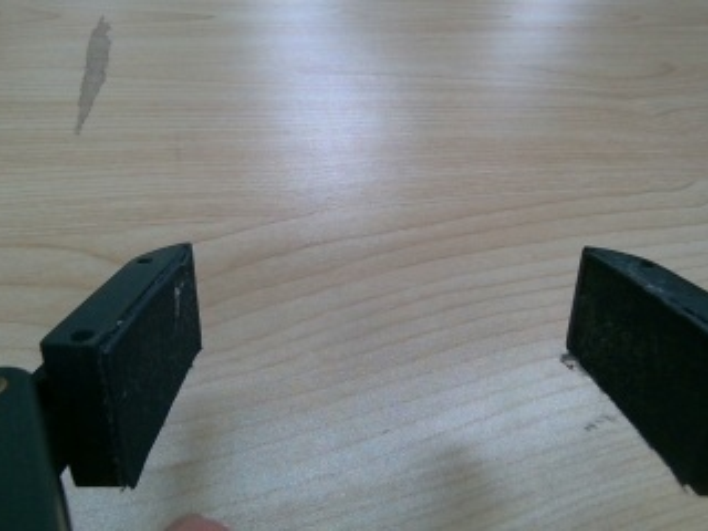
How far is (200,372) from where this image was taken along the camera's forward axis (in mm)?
120

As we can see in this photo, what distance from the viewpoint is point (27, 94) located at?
0.180 m

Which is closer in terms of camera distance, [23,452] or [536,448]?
[23,452]

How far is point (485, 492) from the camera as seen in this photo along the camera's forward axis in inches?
4.40

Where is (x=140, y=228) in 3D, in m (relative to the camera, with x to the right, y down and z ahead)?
(-0.066, -0.011, 0.146)

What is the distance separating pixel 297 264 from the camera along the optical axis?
0.146 meters

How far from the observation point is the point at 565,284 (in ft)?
0.518

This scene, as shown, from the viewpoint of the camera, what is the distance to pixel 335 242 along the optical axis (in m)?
0.155

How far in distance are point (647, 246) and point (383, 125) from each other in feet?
0.357

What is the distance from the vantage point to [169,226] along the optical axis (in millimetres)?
148

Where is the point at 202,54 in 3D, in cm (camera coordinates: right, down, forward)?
(-6.9, -9.6, 21.5)

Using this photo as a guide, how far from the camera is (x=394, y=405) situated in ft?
0.400

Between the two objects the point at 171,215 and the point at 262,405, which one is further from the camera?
the point at 171,215

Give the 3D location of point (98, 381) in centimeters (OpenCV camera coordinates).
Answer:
(-3.3, 1.5, 6.1)

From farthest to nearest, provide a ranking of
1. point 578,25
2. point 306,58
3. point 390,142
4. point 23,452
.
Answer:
1. point 578,25
2. point 306,58
3. point 390,142
4. point 23,452

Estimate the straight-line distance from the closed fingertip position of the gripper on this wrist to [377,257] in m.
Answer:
0.041

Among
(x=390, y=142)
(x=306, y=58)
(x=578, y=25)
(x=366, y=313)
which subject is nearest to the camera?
(x=366, y=313)

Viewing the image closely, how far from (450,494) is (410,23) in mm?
242

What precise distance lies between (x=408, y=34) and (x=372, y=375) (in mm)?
202

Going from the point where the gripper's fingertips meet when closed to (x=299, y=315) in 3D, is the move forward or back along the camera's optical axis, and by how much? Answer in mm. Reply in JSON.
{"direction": "forward", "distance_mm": 23}

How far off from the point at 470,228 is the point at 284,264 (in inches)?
2.61

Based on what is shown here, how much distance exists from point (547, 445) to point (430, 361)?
0.035 m

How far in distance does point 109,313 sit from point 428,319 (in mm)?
93

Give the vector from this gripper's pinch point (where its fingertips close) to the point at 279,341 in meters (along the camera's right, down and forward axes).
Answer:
(-0.026, 0.018, 0.017)

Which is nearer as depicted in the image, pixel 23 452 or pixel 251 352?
pixel 23 452

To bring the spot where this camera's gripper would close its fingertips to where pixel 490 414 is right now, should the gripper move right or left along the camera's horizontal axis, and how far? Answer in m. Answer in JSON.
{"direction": "right", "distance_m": 0.029}

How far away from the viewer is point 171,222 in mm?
150
